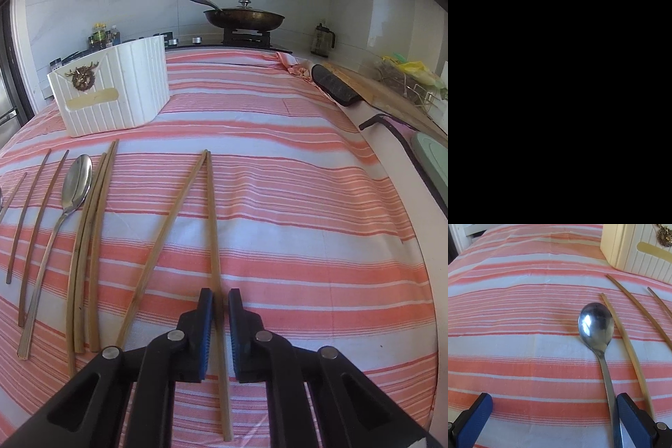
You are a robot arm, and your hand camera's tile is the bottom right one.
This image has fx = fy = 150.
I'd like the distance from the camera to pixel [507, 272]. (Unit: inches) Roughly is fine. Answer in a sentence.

The camera sees pixel [507, 272] at a depth of 8 inches.

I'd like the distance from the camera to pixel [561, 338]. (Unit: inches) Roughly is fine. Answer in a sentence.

The camera sees pixel [561, 338] at a depth of 5 inches.

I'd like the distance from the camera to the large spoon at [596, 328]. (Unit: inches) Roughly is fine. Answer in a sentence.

The camera sees the large spoon at [596, 328] at a depth of 5 inches.

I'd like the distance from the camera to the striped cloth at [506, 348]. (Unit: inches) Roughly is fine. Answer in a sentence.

The camera sees the striped cloth at [506, 348] at a depth of 5 inches.

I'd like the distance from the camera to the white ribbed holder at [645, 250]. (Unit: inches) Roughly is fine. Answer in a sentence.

The camera sees the white ribbed holder at [645, 250] at a depth of 7 inches.

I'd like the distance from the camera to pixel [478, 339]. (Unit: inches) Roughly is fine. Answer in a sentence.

The camera sees pixel [478, 339] at a depth of 5 inches.

